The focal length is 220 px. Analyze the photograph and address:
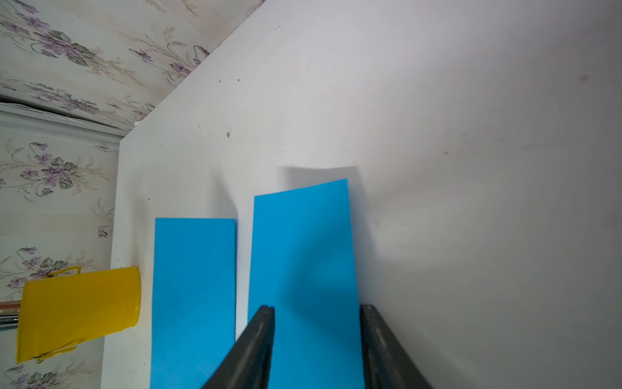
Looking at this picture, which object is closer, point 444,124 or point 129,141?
point 444,124

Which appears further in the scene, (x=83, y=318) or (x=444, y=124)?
(x=83, y=318)

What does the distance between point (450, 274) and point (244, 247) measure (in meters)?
0.13

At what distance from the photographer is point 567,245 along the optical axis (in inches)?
2.50

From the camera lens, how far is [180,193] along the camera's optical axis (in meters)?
0.26

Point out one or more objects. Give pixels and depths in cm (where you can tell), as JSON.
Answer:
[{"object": "folded blue paper sheet", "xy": [303, 249]}, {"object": "yellow metal bucket", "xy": [77, 310], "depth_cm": 29.4}]

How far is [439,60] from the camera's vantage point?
0.09m

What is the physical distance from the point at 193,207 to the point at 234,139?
0.308 ft

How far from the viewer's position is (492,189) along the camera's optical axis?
0.246 feet

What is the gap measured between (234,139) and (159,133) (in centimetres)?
22.9

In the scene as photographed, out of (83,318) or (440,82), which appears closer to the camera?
(440,82)

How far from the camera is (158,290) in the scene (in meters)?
0.16

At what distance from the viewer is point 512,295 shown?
0.231 feet

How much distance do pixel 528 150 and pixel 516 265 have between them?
0.04 metres

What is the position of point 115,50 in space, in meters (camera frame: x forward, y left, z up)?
(0.291, 0.265, 0.177)

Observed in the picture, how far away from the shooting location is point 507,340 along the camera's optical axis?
7.1 cm

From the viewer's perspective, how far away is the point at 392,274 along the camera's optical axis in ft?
0.31

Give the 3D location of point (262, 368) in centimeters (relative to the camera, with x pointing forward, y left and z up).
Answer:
(8.8, 2.1, -6.6)
